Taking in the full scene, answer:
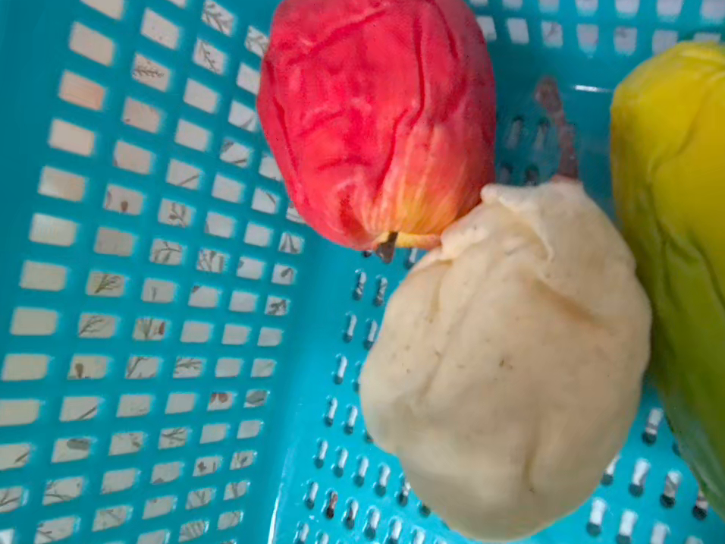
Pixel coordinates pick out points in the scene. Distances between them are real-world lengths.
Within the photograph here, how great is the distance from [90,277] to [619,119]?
13.9 cm

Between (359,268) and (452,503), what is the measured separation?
10.1 centimetres

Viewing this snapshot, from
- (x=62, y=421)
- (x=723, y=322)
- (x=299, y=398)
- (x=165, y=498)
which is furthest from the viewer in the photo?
(x=299, y=398)

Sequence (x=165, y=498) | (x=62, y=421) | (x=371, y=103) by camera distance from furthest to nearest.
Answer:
(x=165, y=498) > (x=62, y=421) > (x=371, y=103)

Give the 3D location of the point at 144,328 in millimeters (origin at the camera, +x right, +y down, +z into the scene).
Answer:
(-59, 15, 156)

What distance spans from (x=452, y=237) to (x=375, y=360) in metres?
0.033

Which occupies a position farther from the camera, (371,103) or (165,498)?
(165,498)

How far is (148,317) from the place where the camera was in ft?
0.513

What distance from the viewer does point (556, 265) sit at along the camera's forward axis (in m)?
0.097

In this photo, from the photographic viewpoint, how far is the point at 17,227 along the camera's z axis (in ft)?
0.433

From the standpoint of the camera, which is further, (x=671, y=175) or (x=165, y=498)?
(x=165, y=498)

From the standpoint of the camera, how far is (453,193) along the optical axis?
129 millimetres

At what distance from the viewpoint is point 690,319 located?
0.316ft

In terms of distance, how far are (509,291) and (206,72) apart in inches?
4.20

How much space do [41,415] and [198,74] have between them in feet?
0.303

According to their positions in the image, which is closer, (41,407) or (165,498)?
(41,407)

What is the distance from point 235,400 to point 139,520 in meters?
0.042

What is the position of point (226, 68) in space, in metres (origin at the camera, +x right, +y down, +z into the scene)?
(-0.037, -0.054, 0.159)

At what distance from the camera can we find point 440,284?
0.114 m

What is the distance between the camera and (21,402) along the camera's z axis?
13.9 cm

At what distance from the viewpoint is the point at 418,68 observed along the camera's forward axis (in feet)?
0.401

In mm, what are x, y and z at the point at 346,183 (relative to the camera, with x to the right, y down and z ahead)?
(-3, -20, 127)

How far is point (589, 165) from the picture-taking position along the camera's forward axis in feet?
0.507
